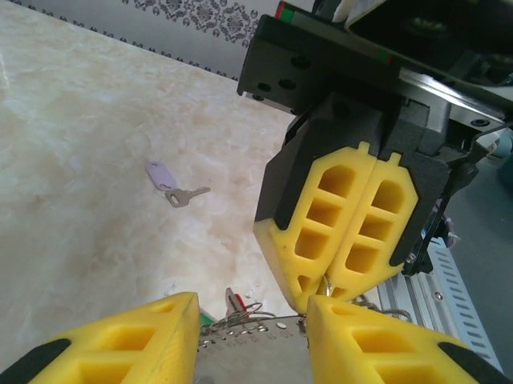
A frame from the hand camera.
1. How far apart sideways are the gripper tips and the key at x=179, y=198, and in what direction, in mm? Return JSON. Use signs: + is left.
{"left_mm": 83}
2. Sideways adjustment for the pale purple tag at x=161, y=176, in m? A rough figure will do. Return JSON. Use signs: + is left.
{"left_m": 0.11}
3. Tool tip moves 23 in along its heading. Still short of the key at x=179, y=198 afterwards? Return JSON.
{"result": false}
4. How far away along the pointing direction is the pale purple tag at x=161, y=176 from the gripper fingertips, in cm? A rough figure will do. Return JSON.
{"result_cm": 27}
